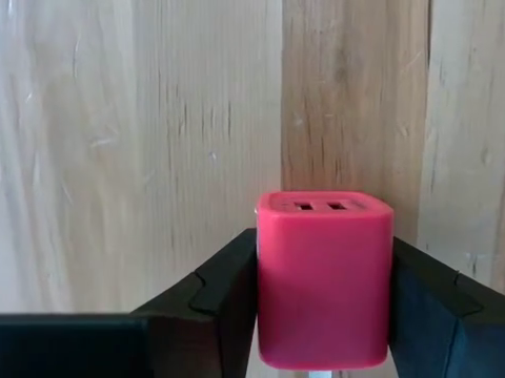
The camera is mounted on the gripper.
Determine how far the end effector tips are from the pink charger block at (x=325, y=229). Distance is 3.5cm.
